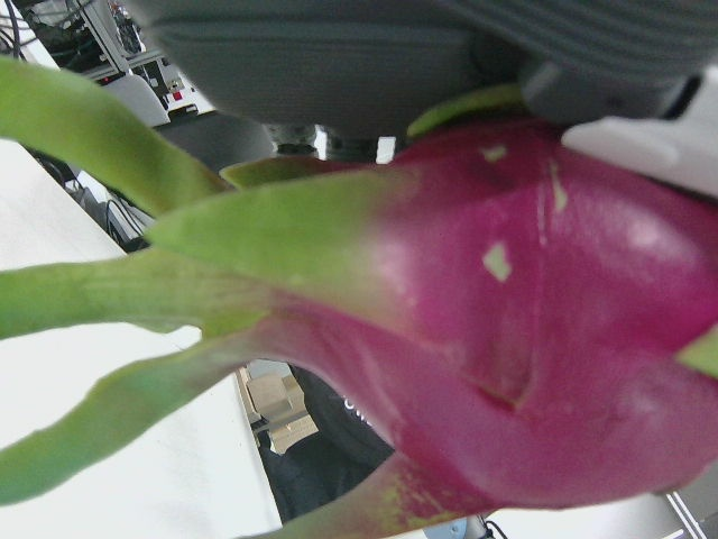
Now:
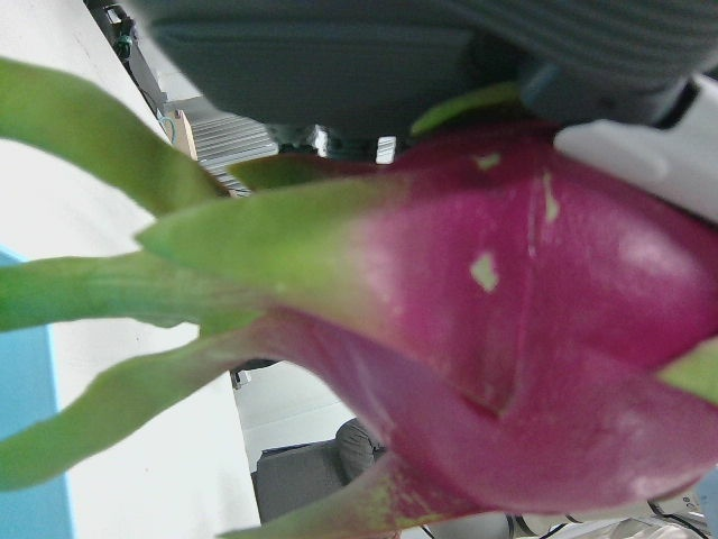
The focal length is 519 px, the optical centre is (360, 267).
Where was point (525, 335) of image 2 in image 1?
moved
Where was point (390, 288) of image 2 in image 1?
moved
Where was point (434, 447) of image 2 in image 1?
moved
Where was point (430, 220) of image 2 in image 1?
moved
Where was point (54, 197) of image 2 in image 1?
[145, 505]
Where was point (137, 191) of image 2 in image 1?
moved
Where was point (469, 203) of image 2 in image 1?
moved
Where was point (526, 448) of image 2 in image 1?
moved
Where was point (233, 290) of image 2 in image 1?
moved
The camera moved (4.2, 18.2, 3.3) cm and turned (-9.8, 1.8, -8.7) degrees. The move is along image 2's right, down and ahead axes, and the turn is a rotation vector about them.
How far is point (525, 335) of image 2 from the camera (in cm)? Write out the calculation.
Same point in image 1: it moved, so can't triangulate
Estimated depth: about 7.9 cm
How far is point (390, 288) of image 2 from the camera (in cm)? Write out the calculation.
Same point in image 1: it moved, so can't triangulate
Estimated depth: about 7.9 cm
